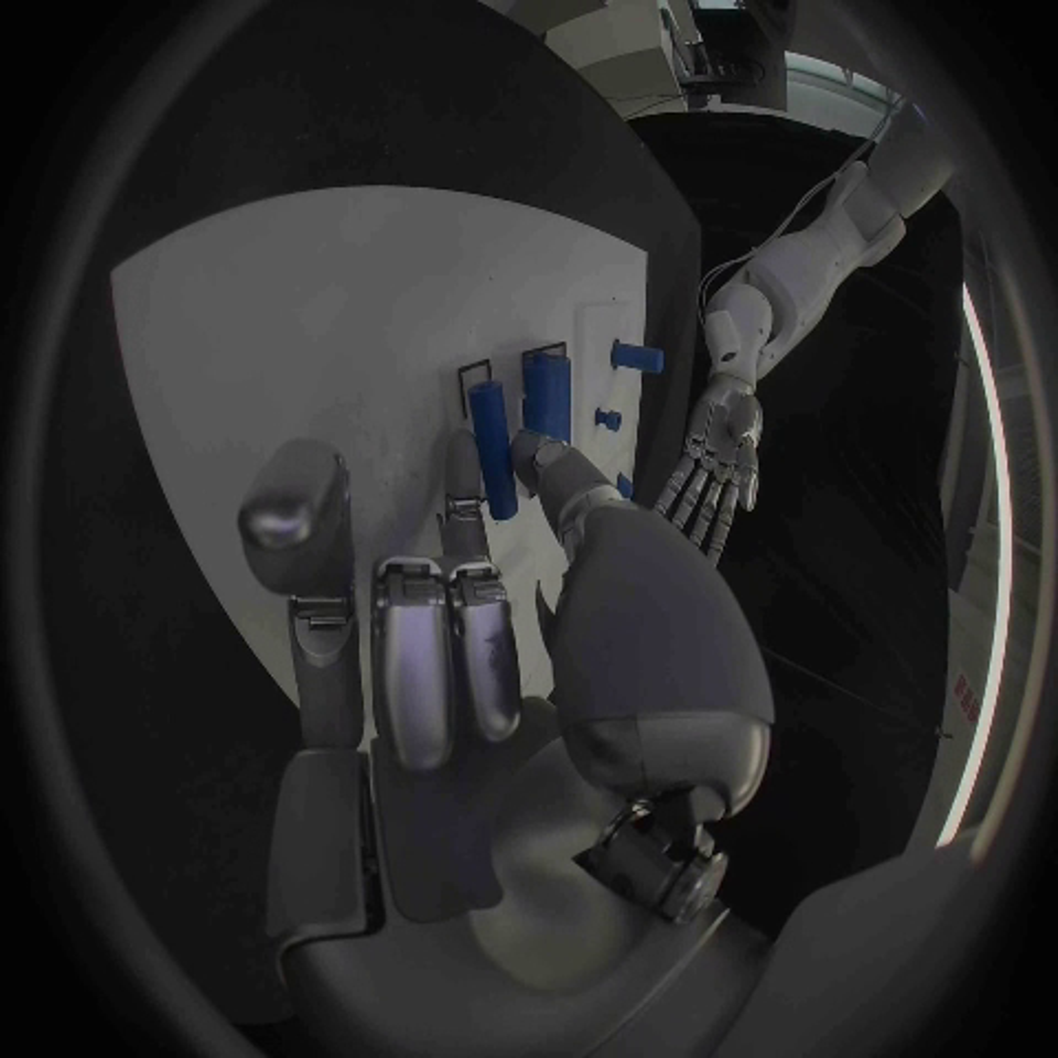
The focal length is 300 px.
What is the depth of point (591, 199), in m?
0.185
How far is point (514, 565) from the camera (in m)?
0.220
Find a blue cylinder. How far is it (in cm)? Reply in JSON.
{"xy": [545, 375], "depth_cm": 15.2}
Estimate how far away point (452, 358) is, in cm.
13.8
